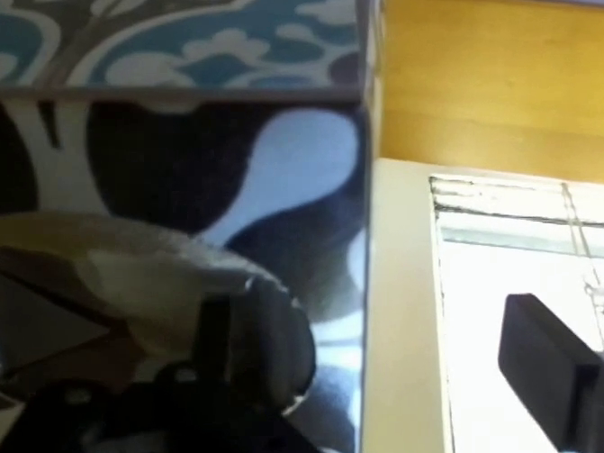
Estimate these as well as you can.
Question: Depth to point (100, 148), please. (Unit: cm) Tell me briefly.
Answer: The z-distance from the camera to point (100, 148) is 11.0 cm.

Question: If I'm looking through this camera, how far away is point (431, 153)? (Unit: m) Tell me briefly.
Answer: Point (431, 153) is at a depth of 0.253 m.

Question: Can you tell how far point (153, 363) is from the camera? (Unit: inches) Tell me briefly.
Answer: The estimated depth of point (153, 363) from the camera is 5.5 in.

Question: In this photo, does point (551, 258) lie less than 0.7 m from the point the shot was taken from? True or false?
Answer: true

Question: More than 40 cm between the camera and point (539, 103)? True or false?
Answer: false

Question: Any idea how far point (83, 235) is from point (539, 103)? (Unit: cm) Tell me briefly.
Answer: The real-world distance between point (83, 235) and point (539, 103) is approximately 17.3 cm.

